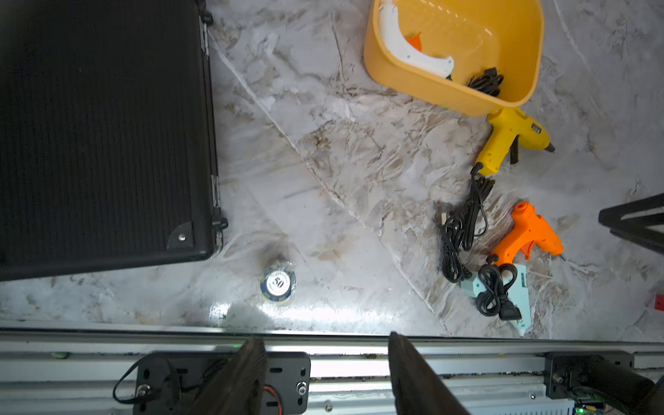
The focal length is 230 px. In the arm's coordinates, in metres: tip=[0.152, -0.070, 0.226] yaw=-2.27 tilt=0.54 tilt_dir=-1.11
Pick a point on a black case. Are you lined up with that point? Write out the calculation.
Black case: at (109, 201)
Where the gripper would land: (289, 260)
Gap right in the image ≈ -0.168 m
Gap up in the image ≈ 0.068 m
Image right, in the arm's axes = (cos(yaw), sin(yaw)) = (cos(-2.27), sin(-2.27)) = (-0.644, -0.765)
Image up, in the arm's axes = (-sin(yaw), cos(yaw)) = (0.765, -0.644)
Move = gap right * image right + gap up * image up = -0.168 * (-0.644, -0.765) + 0.068 * (0.765, -0.644) = (0.160, 0.085) m
Goal = tip + move = (0.152, -0.070) + (0.160, 0.085) = (0.312, 0.015) m
Length of the move = sqrt(0.160^2 + 0.085^2) = 0.181 m
Lined up (within 0.02 m)? 0.181 >= 0.02, so no
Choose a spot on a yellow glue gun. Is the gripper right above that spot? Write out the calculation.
Yellow glue gun: at (517, 130)
Where the gripper would land: (289, 260)
Gap right in the image ≈ 0.345 m
Gap up in the image ≈ 0.178 m
Image right, in the arm's axes = (cos(yaw), sin(yaw)) = (cos(-2.27), sin(-2.27)) = (-0.644, -0.765)
Image up, in the arm's axes = (-sin(yaw), cos(yaw)) = (0.765, -0.644)
Move = gap right * image right + gap up * image up = 0.345 * (-0.644, -0.765) + 0.178 * (0.765, -0.644) = (-0.086, -0.379) m
Goal = tip + move = (0.152, -0.070) + (-0.086, -0.379) = (0.066, -0.449) m
Length of the move = sqrt((-0.086)^2 + (-0.379)^2) = 0.389 m
Lined up (within 0.02 m)? 0.389 >= 0.02, so no
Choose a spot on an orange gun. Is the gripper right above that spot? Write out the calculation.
Orange gun: at (531, 231)
Where the gripper would land: (289, 260)
Gap right in the image ≈ 0.375 m
Gap up in the image ≈ 0.032 m
Image right, in the arm's axes = (cos(yaw), sin(yaw)) = (cos(-2.27), sin(-2.27)) = (-0.644, -0.765)
Image up, in the arm's axes = (-sin(yaw), cos(yaw)) = (0.765, -0.644)
Move = gap right * image right + gap up * image up = 0.375 * (-0.644, -0.765) + 0.032 * (0.765, -0.644) = (-0.217, -0.307) m
Goal = tip + move = (0.152, -0.070) + (-0.217, -0.307) = (-0.065, -0.377) m
Length of the move = sqrt((-0.217)^2 + (-0.307)^2) = 0.376 m
Lined up (within 0.02 m)? 0.376 >= 0.02, so no
